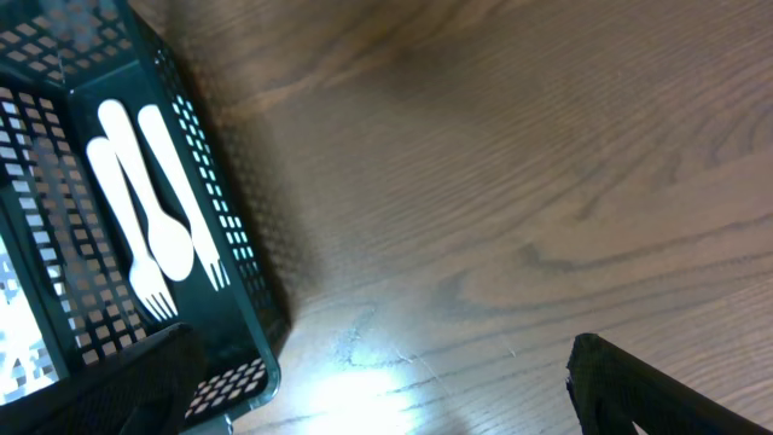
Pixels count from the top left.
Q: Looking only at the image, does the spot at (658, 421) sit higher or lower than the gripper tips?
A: Lower
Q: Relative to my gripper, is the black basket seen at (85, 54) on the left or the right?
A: Left
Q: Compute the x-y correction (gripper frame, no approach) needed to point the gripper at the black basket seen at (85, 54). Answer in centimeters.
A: 23.1cm to the left, then 6.0cm up
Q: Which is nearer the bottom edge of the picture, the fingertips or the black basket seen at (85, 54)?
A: The fingertips
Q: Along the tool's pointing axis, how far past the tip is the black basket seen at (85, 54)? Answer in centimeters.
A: 24.9cm
